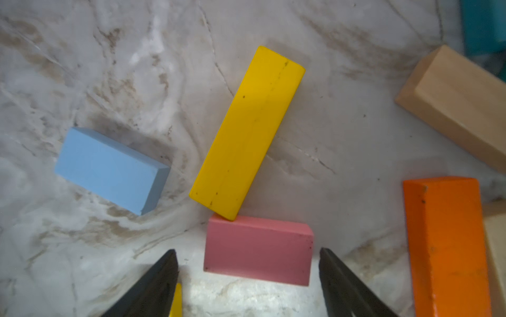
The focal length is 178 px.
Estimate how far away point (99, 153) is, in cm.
10.4
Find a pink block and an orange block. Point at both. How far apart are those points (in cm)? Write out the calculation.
Pink block: pixel (258, 246), depth ≈ 9.9 cm
Orange block: pixel (448, 246), depth ≈ 9.3 cm
Gap across the image ≈ 10.0 cm
Depth gap = 9.9 − 9.3 = 0.6 cm
Total distance = √(gap across the image² + depth gap²) = √(10.0² + 0.6²) = 10.0 cm
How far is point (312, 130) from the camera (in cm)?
11.1
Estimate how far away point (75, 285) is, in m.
0.122
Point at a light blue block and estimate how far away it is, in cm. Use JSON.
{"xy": [109, 170], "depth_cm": 10.4}
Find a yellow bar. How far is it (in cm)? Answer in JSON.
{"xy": [246, 131], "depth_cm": 9.9}
